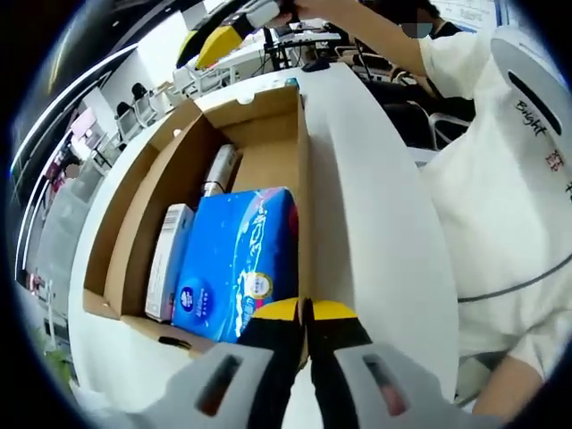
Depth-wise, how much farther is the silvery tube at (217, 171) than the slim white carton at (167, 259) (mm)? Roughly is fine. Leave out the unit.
98
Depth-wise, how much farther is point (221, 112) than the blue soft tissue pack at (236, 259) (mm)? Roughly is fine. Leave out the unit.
102
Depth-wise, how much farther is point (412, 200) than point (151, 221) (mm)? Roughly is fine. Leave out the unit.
47
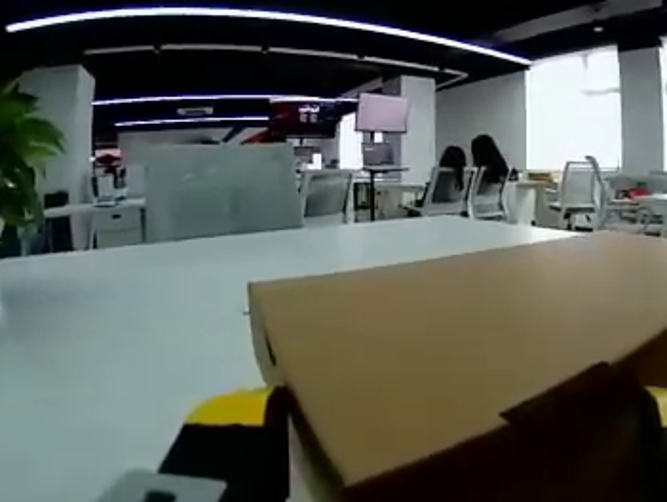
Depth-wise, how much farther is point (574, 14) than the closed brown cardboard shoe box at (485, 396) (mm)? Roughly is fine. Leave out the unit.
3322
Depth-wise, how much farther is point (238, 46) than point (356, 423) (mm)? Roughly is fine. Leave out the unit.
4587
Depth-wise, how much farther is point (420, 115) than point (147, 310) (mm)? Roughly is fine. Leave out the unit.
5305
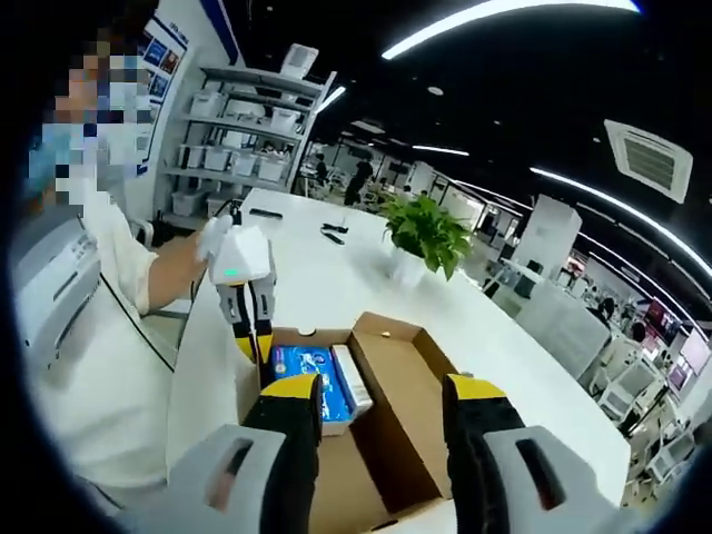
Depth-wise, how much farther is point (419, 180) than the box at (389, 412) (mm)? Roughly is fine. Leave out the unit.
4989
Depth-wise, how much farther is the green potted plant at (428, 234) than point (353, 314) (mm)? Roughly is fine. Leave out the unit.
166
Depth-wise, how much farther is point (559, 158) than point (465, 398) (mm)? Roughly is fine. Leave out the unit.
2186
